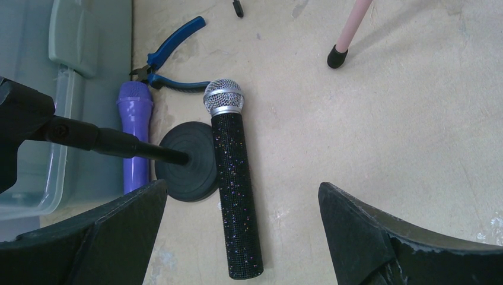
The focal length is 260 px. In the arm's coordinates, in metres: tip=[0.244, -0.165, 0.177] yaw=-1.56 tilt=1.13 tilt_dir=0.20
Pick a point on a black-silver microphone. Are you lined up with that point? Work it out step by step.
Black-silver microphone: pixel (224, 99)
Going straight down, the gripper lands at: (299, 198)
Offset right in the picture ≈ -0.075 m
Offset up in the picture ≈ 0.114 m
Picture right, in the arm's axes = (cos(yaw), sin(yaw)) = (cos(-1.56), sin(-1.56)) = (0.011, -1.000)
Picture up, in the arm's axes = (-sin(yaw), cos(yaw)) = (1.000, 0.011)
Move = offset right × picture right + offset up × picture up = -0.075 × (0.011, -1.000) + 0.114 × (1.000, 0.011) = (0.113, 0.076) m
Goal = tip + move = (0.244, -0.165) + (0.113, 0.076) = (0.357, -0.089) m
Distance to move = √(0.113² + 0.076²) = 0.136 m
Lined up (within 0.02 m)? 0.136 ≥ 0.02, so no
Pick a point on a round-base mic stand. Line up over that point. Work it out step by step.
Round-base mic stand: pixel (184, 155)
Going straight down, the gripper lands at: (299, 198)
Offset right in the picture ≈ -0.141 m
Offset up in the picture ≈ 0.054 m
Picture right, in the arm's axes = (cos(yaw), sin(yaw)) = (cos(-1.56), sin(-1.56)) = (0.011, -1.000)
Picture up, in the arm's axes = (-sin(yaw), cos(yaw)) = (1.000, 0.011)
Move = offset right × picture right + offset up × picture up = -0.141 × (0.011, -1.000) + 0.054 × (1.000, 0.011) = (0.052, 0.142) m
Goal = tip + move = (0.244, -0.165) + (0.052, 0.142) = (0.296, -0.023) m
Distance to move = √(0.052² + 0.142²) = 0.151 m
Lined up before moving (within 0.02 m)? 0.151 ≥ 0.02, so no
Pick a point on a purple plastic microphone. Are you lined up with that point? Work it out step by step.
Purple plastic microphone: pixel (135, 103)
Going straight down, the gripper lands at: (299, 198)
Offset right in the picture ≈ -0.216 m
Offset up in the picture ≈ 0.130 m
Picture right, in the arm's axes = (cos(yaw), sin(yaw)) = (cos(-1.56), sin(-1.56)) = (0.011, -1.000)
Picture up, in the arm's axes = (-sin(yaw), cos(yaw)) = (1.000, 0.011)
Move = offset right × picture right + offset up × picture up = -0.216 × (0.011, -1.000) + 0.130 × (1.000, 0.011) = (0.128, 0.217) m
Goal = tip + move = (0.244, -0.165) + (0.128, 0.217) = (0.372, 0.052) m
Distance to move = √(0.128² + 0.217²) = 0.252 m
Lined up (within 0.02 m)? 0.252 ≥ 0.02, so no
